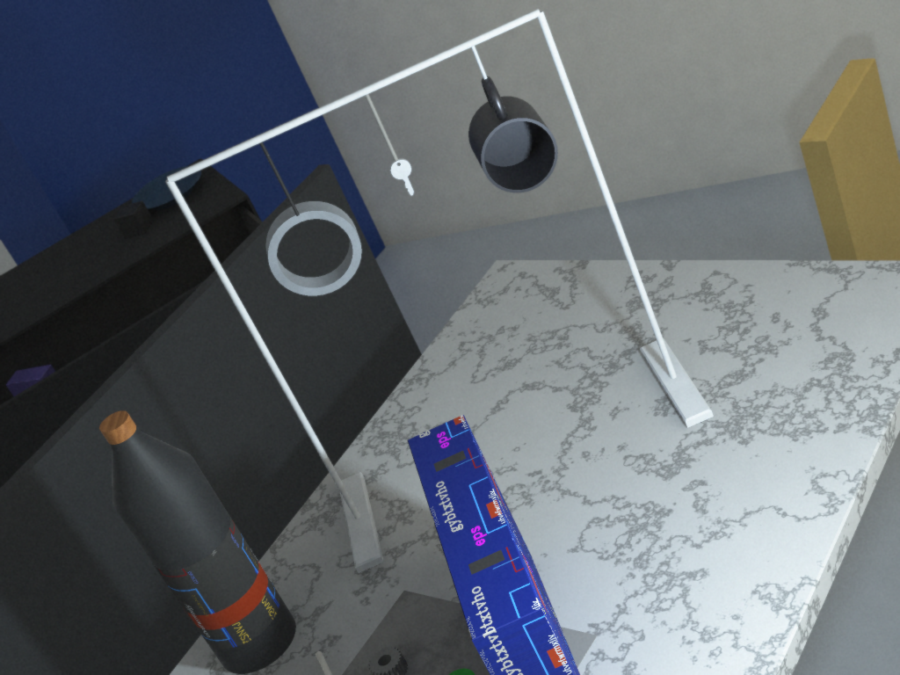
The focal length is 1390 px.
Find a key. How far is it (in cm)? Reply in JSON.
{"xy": [402, 172], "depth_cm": 135.3}
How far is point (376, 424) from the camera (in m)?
1.701
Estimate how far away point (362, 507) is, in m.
1.558
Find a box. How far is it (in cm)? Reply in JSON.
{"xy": [488, 557], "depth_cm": 113.1}
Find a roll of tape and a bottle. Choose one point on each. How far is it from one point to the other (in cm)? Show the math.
Roll of tape: at (323, 281), depth ~ 140.9 cm
Bottle: at (197, 548), depth ~ 133.8 cm
Difference in the image plane ~ 28.5 cm
Depth difference = 140.9 - 133.8 = 7.1 cm
Distance = sqrt(difference in the image plane**2 + depth difference**2) = sqrt(28.5**2 + 7.1**2) = 29.4 cm
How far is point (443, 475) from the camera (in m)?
1.241
